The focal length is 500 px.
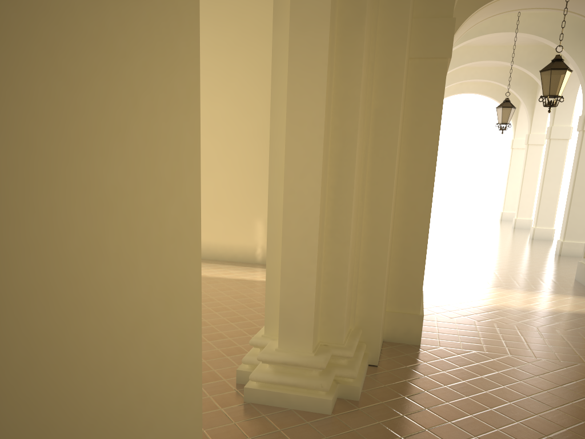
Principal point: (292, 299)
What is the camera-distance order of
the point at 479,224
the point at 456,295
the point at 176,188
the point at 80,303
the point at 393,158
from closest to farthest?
the point at 80,303
the point at 176,188
the point at 393,158
the point at 456,295
the point at 479,224

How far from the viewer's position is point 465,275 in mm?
11474

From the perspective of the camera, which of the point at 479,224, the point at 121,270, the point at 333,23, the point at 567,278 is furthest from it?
the point at 479,224

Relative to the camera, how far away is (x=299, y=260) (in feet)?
15.5

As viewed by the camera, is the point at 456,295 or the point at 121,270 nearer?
the point at 121,270

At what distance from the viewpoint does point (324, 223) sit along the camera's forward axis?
4.87 m

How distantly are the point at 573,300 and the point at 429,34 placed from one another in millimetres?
6143

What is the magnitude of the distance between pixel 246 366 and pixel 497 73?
2071 centimetres

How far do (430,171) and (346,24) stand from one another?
7.63 ft

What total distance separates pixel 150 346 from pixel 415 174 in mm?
6229

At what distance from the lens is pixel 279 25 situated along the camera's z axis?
15.1 feet

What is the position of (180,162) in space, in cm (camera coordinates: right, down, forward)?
(-12, -15, 55)

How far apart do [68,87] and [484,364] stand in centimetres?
640

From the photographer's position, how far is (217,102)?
11176 millimetres

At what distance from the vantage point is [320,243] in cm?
479

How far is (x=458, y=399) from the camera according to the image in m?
5.19

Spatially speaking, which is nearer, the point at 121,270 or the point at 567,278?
the point at 121,270

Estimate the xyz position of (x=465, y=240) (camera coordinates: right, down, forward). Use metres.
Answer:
(6.08, -2.07, 17.53)

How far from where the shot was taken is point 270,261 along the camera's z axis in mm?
5179

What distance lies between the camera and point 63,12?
0.35 m

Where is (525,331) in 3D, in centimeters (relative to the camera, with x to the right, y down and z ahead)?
(352, 48, 757)

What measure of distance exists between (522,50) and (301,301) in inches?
672
